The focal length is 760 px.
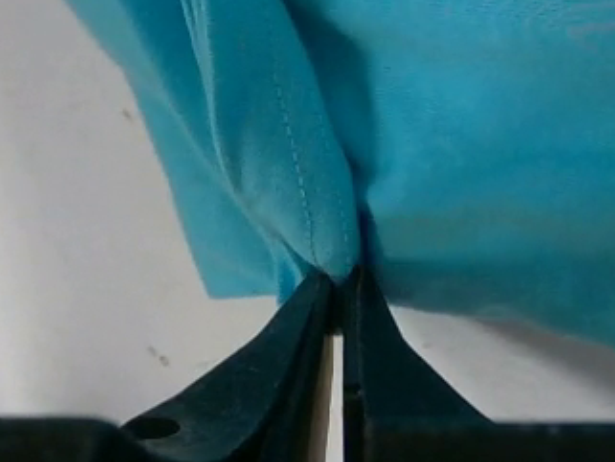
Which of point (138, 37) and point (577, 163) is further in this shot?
point (138, 37)

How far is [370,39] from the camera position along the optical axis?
0.12m

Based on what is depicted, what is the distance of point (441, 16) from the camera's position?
0.370 ft

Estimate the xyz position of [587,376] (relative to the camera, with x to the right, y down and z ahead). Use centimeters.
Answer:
(5.1, 2.7, 13.6)

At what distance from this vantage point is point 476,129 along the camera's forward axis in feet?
0.39

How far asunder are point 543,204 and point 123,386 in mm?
197

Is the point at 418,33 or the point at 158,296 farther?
the point at 158,296

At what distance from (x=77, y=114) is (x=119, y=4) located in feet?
0.26

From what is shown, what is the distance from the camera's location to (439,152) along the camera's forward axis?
125mm

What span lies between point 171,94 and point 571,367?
3.57 inches

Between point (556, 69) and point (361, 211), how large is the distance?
0.05 metres

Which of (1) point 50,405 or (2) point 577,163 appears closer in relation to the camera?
(2) point 577,163

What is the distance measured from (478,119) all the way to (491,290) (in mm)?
32

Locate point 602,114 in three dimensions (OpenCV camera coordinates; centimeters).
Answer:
(4.2, -1.7, 10.4)

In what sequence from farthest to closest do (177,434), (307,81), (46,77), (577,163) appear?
(46,77) > (307,81) > (577,163) > (177,434)

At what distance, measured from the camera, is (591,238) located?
0.11 metres

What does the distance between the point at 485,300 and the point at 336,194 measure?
3.3cm

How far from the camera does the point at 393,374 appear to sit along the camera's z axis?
0.09 meters

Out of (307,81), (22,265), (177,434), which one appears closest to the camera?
(177,434)

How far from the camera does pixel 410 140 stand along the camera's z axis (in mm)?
128

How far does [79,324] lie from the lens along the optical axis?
27.2 centimetres

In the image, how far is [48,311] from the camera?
0.931 feet

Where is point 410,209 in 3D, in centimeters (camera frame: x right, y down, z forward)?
(1.8, -0.4, 13.2)
